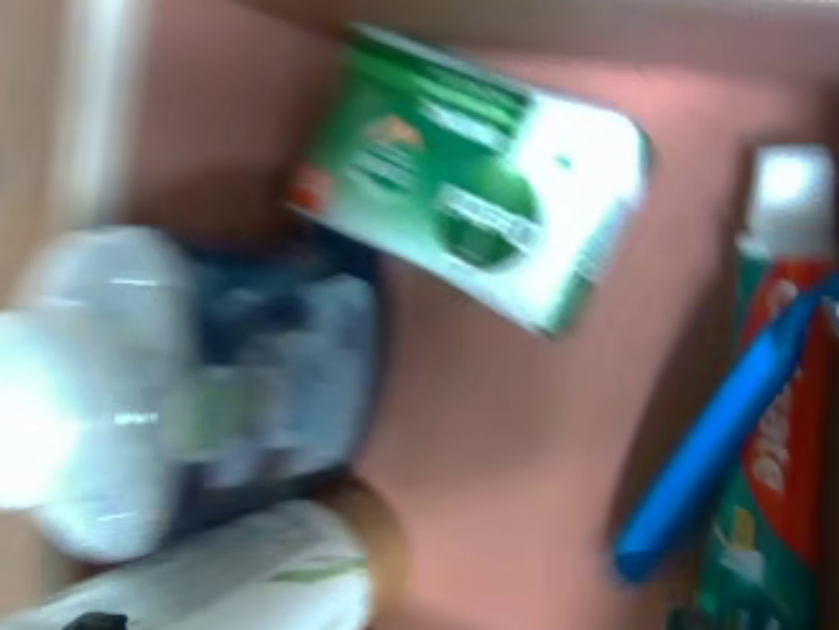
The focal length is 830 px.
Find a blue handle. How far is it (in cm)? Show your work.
Location: (692, 473)
Opposite edges: (622, 577), (819, 291)
Apparent span = √((819 − 622)² + (577 − 291)²) = 347 px
Physical span ≈ 9.0 cm
Depth = focal length × physical span / apparent span = 830 × 9.0 / 347 = 21.5 cm
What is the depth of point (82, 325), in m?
0.17
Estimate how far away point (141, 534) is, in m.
0.19
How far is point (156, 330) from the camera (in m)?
0.18
